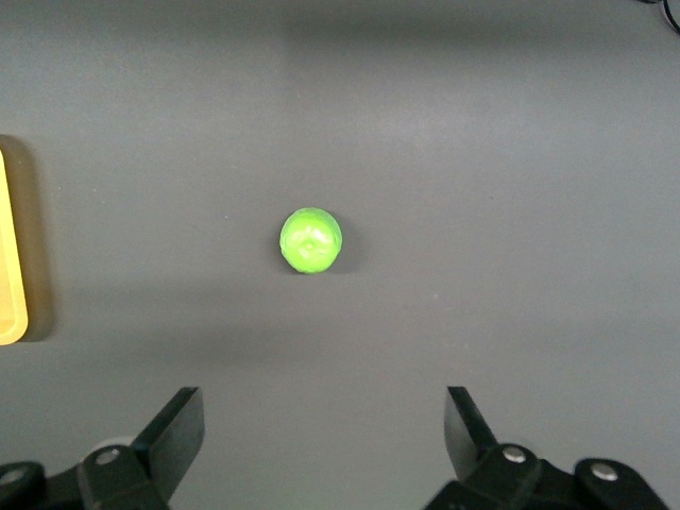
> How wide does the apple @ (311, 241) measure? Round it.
7 centimetres.
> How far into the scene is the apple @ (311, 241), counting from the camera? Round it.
45 centimetres.
